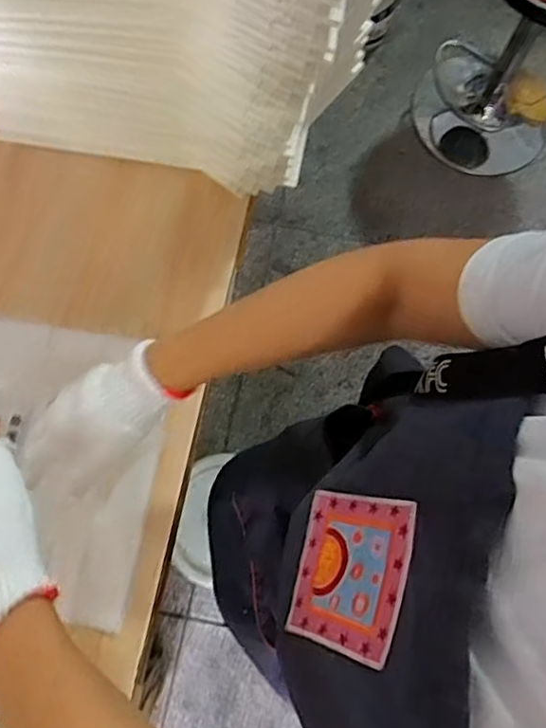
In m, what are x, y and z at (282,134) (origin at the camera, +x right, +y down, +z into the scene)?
(0.010, -0.239, 0.590)

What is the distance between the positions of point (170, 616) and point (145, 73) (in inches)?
47.99

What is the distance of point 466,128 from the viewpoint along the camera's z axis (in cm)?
161.9

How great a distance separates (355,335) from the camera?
0.445 metres

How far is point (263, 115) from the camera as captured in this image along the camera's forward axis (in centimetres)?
55.0

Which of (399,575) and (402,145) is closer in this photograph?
(399,575)

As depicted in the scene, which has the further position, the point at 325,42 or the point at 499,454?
the point at 325,42

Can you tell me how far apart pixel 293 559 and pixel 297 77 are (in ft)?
1.284

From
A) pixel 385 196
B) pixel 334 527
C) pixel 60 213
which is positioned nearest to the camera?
pixel 334 527

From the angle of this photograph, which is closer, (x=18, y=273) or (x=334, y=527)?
(x=334, y=527)

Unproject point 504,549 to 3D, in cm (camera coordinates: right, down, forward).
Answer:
(10.1, 8.0, 26.1)

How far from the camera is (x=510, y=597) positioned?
249mm

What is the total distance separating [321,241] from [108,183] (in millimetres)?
981

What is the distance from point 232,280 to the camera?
27.82 inches

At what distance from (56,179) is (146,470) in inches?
14.01

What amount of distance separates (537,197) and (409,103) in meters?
0.469

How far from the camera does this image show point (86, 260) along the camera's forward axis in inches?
26.73

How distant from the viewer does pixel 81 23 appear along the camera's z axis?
49.0 cm

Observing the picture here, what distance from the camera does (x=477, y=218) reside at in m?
1.637

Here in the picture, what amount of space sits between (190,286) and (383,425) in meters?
0.288

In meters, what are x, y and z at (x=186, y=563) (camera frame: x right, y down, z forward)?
(-0.171, 0.391, 1.196)

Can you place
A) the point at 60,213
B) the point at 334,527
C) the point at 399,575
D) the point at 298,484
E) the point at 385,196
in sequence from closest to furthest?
the point at 399,575 → the point at 334,527 → the point at 298,484 → the point at 60,213 → the point at 385,196

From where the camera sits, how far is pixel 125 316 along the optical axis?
68.8cm
